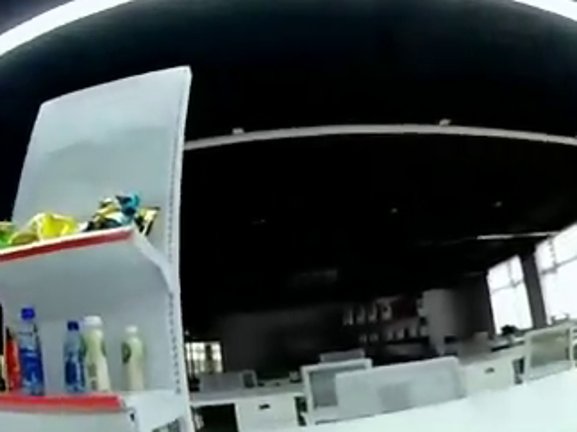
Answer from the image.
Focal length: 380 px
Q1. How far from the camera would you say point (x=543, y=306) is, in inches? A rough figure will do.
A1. The camera is 176 inches from point (x=543, y=306).

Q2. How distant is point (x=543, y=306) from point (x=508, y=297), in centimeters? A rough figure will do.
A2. Straight line: 65 centimeters.

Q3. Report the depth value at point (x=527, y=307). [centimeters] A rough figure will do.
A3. 447 centimeters.

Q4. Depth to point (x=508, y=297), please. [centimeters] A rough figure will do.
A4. Estimated at 456 centimeters.

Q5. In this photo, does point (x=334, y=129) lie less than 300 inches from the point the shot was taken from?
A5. Yes.

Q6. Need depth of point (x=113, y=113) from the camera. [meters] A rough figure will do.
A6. That's 1.33 meters.

